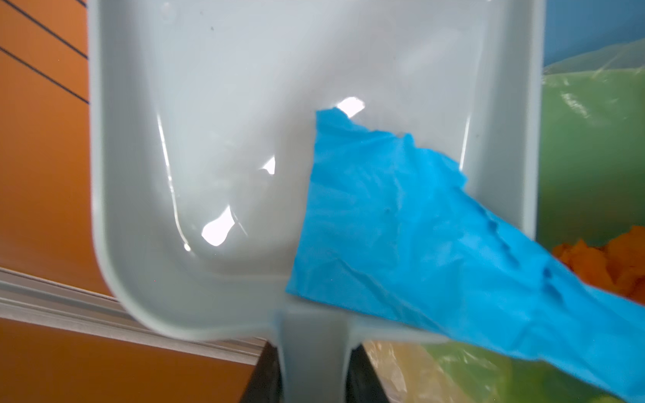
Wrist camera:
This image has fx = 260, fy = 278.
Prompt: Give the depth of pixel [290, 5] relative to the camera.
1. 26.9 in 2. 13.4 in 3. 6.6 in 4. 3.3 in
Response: 4

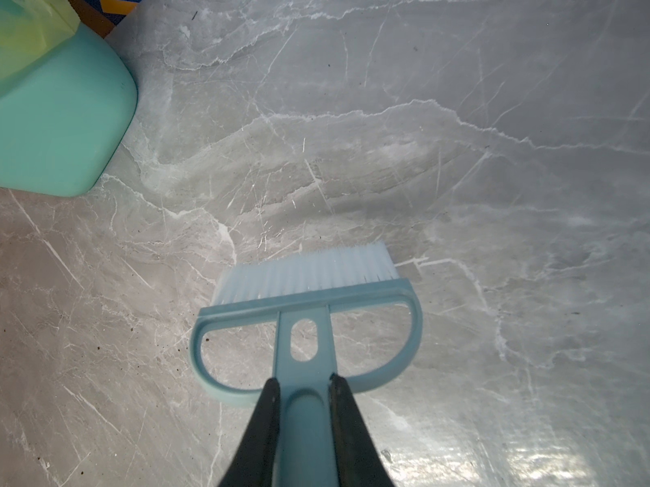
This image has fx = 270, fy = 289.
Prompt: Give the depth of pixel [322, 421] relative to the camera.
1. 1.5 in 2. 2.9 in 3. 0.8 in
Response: 2

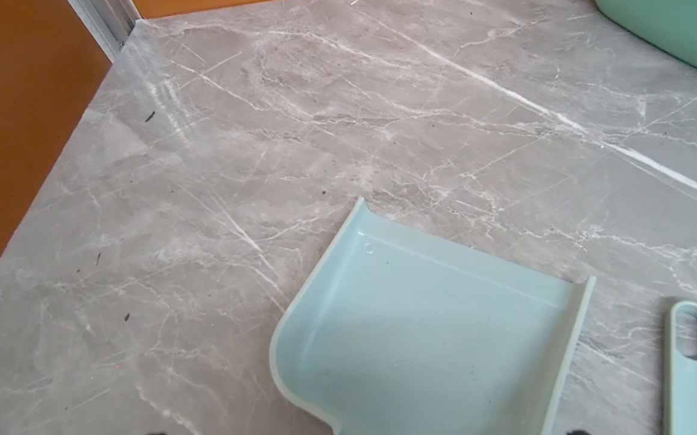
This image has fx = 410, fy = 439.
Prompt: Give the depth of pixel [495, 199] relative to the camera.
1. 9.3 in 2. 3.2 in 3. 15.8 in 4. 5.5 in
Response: 1

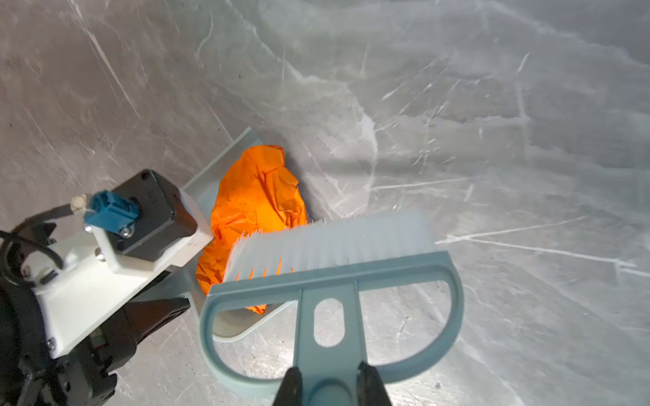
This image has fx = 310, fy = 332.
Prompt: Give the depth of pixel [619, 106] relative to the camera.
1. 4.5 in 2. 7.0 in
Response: 2

